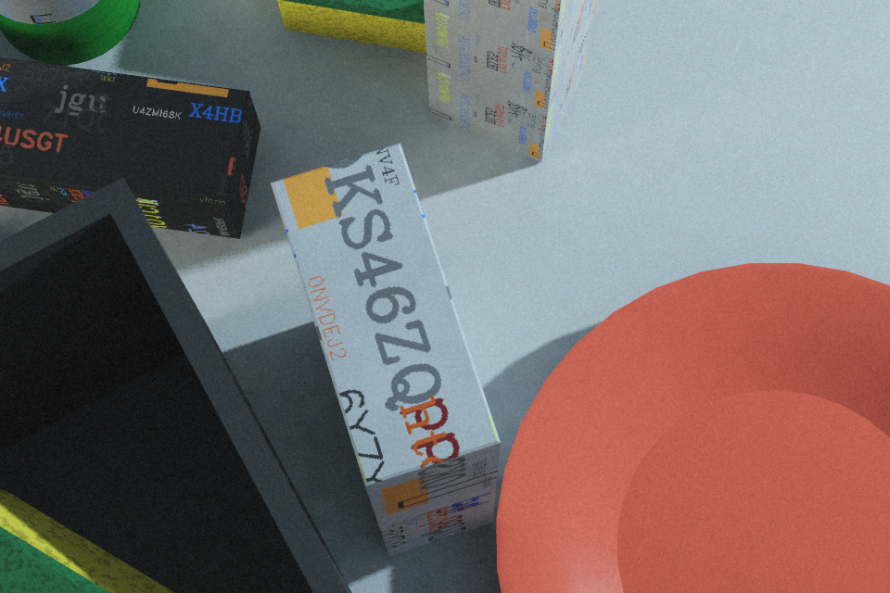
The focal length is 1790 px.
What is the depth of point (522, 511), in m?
0.647
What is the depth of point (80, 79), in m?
0.671
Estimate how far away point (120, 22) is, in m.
0.708
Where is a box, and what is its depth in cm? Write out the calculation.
Pixel: (393, 346)
Edges: (329, 369), (461, 327)
Size in pixels = √((461 - 329)² + (369 - 327)²) = 139 px
True size ≈ 4.0 cm
Distance = focal length · true size / size in pixels = 1790 · 4.0 / 139 = 51.5 cm
